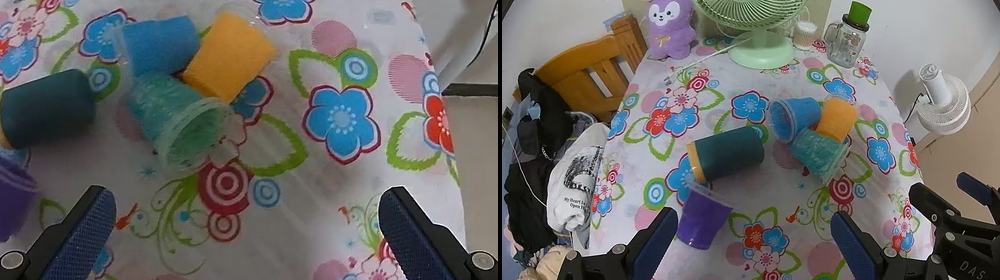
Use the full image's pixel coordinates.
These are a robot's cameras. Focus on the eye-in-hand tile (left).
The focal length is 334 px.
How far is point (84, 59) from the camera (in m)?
0.37
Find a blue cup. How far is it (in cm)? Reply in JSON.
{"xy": [157, 46], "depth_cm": 30.4}
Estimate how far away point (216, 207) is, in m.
0.29
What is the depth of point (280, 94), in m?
0.34
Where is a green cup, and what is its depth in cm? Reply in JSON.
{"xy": [179, 122], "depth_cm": 25.0}
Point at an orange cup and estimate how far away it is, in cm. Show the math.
Position in the image: (230, 62)
Edges: (201, 41), (254, 77)
Apparent size = sqrt((254 - 201)^2 + (77 - 41)^2) = 64 px
True size ≈ 6.0 cm
Depth = focal length * true size / apparent size = 334 * 6.0 / 64 = 31.3 cm
